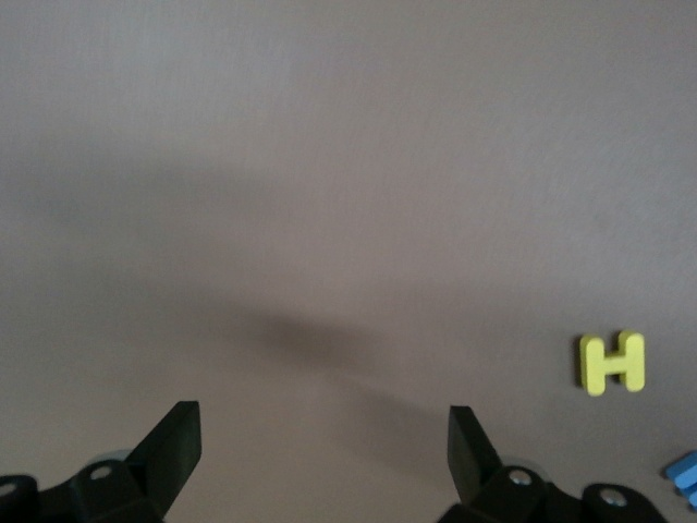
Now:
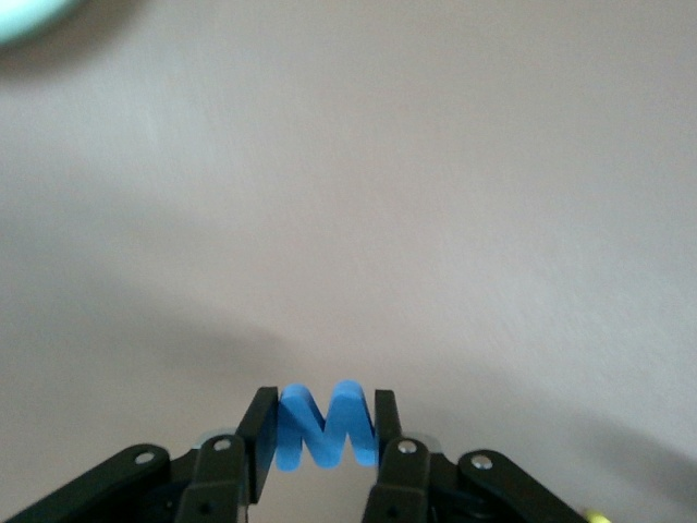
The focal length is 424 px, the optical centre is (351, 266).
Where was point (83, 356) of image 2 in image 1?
[58, 217]
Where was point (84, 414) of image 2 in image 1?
[73, 274]
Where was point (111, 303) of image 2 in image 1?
[71, 158]
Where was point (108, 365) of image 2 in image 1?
[83, 223]
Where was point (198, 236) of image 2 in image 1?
[141, 71]
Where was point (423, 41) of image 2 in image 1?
out of view
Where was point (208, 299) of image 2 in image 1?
[165, 139]
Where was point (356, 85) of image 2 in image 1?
out of view
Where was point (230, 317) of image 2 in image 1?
[190, 156]
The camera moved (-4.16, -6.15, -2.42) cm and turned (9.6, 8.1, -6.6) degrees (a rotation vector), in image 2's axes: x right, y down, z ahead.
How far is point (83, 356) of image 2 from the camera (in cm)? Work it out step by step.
Same point in image 1: (58, 217)
Lens distortion: small
With the camera's turn undone = (58, 217) rotated by (-9.6, -8.1, 6.6) degrees = (-31, 246)
Parallax in x = -31 - 83 = -114 px
Pixels from centre = -31 - 351 = -382 px
Depth = (focal length * move right - pixels from centre * move ahead) / parallax = (424 * (-4.16) - (-382) * (-2.42)) / (-114) = (-1763.84 - 924.44) / (-114) = -2688.28 / (-114) = 23.6 cm
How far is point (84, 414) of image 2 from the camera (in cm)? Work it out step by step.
Same point in image 1: (73, 274)
Lens distortion: small
With the camera's turn undone = (73, 274) rotated by (-9.6, -8.1, 6.6) degrees = (-29, 311)
Parallax in x = -29 - 84 = -113 px
Pixels from centre = -29 - 351 = -380 px
Depth = (focal length * move right - pixels from centre * move ahead) / parallax = (424 * (-4.16) - (-380) * (-2.42)) / (-113) = (-1763.84 - 919.6) / (-113) = -2683.44 / (-113) = 23.7 cm
